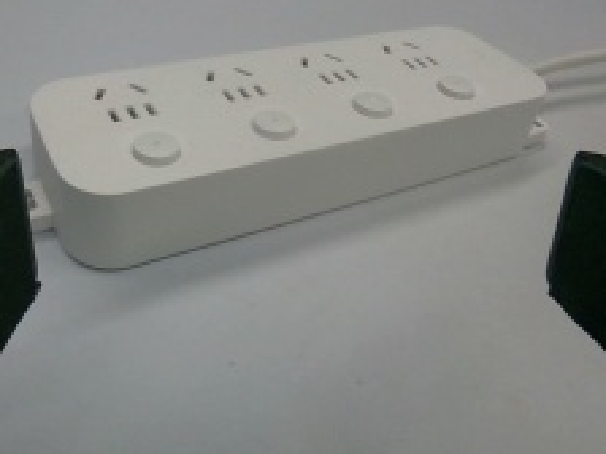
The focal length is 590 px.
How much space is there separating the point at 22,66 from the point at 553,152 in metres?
0.25

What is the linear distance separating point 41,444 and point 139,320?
0.04 metres

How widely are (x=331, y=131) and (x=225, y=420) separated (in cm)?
10.3

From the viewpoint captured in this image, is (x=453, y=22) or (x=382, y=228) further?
(x=453, y=22)

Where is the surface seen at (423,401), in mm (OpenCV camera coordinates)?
(32, 47, 165)

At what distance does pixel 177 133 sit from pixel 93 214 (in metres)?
0.04

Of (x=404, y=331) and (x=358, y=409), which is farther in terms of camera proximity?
(x=404, y=331)

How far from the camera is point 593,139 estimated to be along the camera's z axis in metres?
0.29

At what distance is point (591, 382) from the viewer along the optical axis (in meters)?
0.18

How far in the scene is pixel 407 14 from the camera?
379 millimetres

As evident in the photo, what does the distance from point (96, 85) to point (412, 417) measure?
0.487 feet

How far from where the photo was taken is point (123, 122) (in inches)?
7.35

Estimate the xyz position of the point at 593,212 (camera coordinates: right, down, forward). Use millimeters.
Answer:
(42, -2, 90)

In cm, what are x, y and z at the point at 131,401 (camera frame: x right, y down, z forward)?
(-4.5, 4.5, 15.0)

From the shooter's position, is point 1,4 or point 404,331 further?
point 1,4

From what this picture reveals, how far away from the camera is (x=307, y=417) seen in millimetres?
155

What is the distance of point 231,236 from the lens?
199 millimetres

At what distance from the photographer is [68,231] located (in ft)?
0.58

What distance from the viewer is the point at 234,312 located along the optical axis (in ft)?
0.58

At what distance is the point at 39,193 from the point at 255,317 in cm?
8.5

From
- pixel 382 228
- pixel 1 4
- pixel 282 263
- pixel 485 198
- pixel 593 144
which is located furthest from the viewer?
pixel 1 4

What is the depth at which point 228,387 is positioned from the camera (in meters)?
0.16

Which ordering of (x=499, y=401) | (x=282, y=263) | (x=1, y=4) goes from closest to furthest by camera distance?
1. (x=499, y=401)
2. (x=282, y=263)
3. (x=1, y=4)
